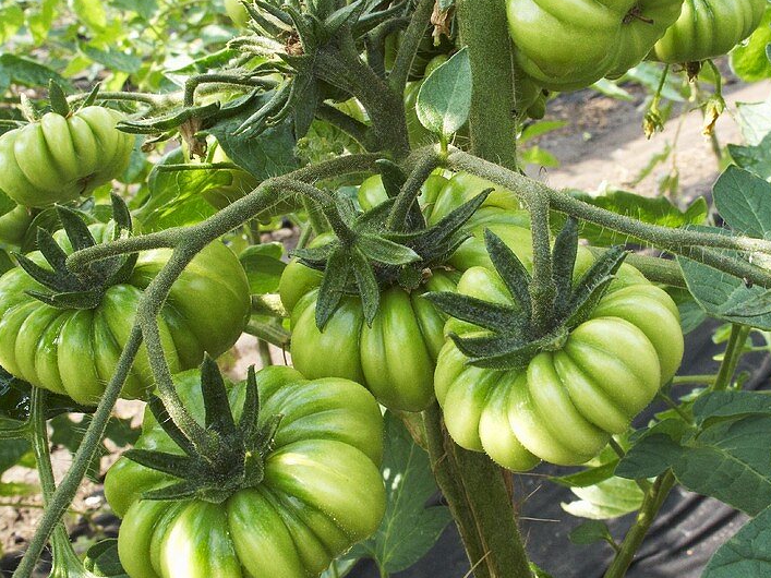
- What's the camera depth reading for the tomato calyx @ column 529, row 303, in mm? Answer in JSON.
- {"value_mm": 346}
- What is the true 3D distance from the ribbed green tomato @ column 265, row 514 to the tomato calyx @ column 529, row 303, in mm? Answer in JSON.
- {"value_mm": 96}
- Along whichever side is longest, how long is the tomato calyx @ column 529, row 303, in mm? Answer in JSON.
- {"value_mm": 54}
